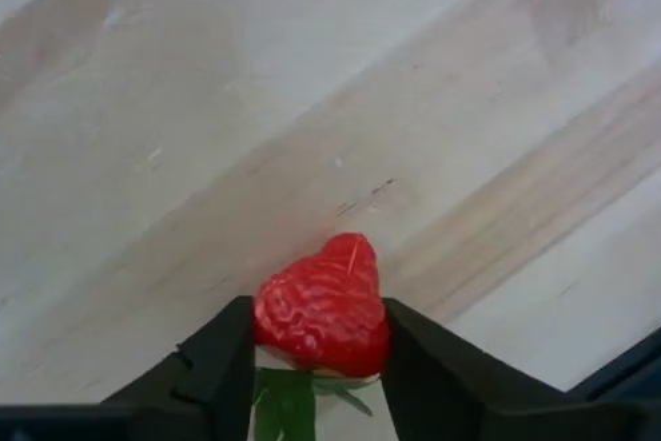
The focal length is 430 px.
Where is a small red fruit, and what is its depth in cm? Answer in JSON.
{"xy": [319, 318], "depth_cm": 8.9}
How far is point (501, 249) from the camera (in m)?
0.13
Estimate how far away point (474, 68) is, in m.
0.10
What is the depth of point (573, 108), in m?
0.11
